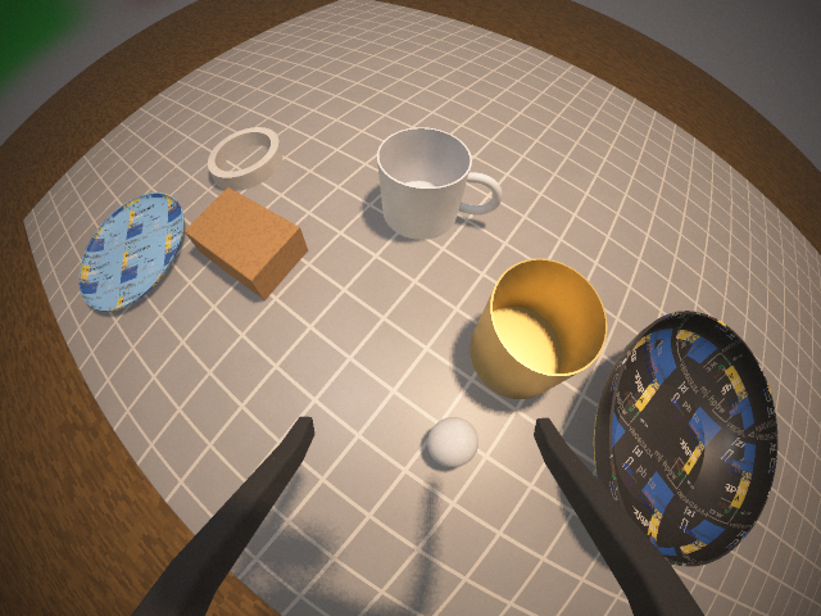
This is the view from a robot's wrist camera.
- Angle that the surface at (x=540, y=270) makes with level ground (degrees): 89
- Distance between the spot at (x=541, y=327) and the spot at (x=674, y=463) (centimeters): 19.8
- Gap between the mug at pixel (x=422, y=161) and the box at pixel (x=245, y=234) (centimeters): 8.5
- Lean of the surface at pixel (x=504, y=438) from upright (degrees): 90
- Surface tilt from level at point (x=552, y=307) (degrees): 89
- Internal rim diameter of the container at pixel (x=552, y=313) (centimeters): 8.9
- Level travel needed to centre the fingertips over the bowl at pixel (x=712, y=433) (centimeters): 24.6
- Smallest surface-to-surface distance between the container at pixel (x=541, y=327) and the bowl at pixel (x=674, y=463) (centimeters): 2.4
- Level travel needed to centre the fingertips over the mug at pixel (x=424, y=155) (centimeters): 24.6
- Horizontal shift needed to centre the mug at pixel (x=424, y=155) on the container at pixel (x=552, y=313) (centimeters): 18.3
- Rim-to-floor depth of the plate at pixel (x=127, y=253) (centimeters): 1.3
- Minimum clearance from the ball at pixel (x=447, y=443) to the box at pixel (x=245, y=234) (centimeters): 19.6
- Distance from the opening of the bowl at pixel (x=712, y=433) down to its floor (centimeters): 6.9
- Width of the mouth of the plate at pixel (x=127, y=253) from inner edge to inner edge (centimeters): 16.7
